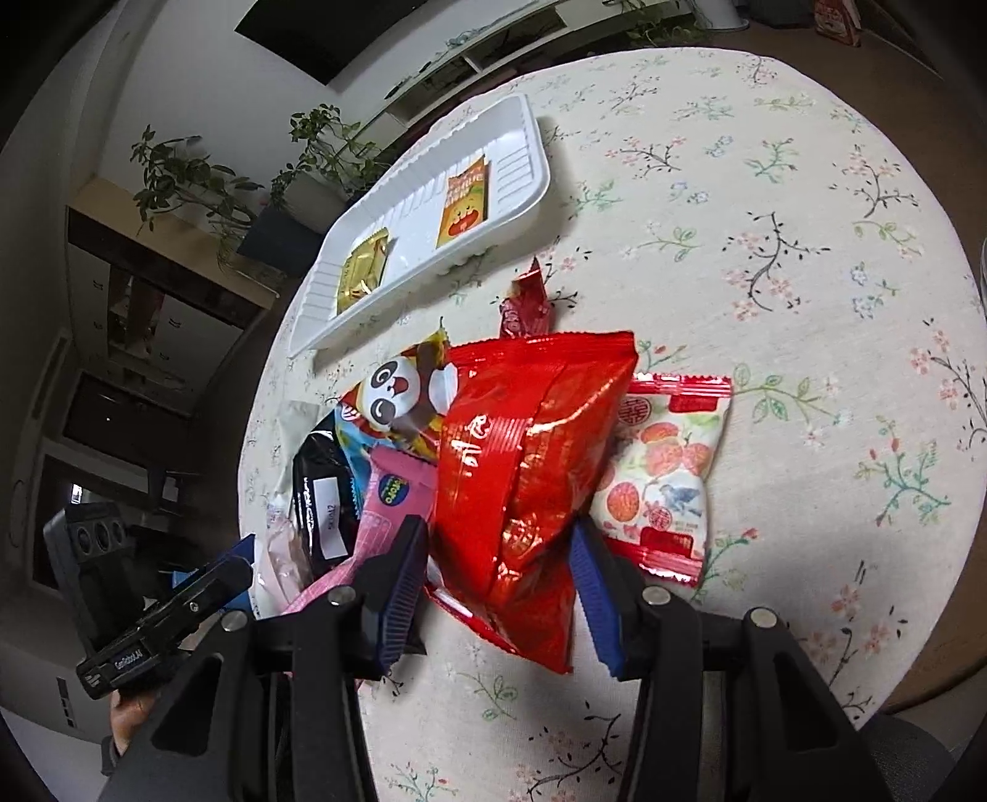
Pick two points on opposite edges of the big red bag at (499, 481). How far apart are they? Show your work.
Physical size ≈ 4.5 cm
Endpoints: (438, 468), (588, 501)
Size in pixels = √((588 − 438)² + (501 − 468)²) = 154 px
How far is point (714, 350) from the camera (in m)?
0.114
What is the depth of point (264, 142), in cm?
141.9
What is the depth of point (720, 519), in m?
0.096
